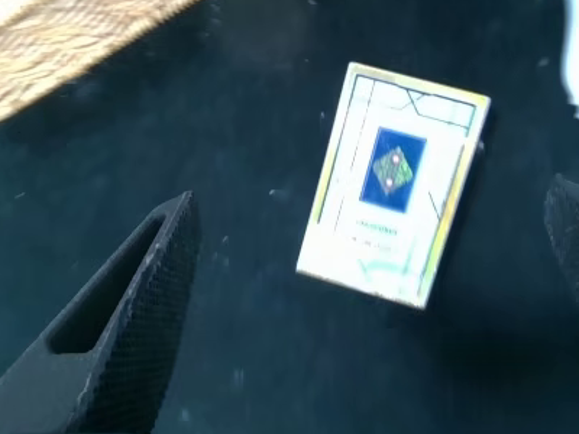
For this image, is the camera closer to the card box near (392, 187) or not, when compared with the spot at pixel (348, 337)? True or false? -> True
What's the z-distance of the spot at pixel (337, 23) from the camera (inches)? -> Approximately 8.5 in
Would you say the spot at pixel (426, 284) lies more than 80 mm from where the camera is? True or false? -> True
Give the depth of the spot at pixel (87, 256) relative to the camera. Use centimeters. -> Approximately 26.2 cm
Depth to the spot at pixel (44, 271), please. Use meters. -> Approximately 0.269 m
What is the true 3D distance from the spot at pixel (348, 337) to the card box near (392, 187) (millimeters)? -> Approximately 82 mm
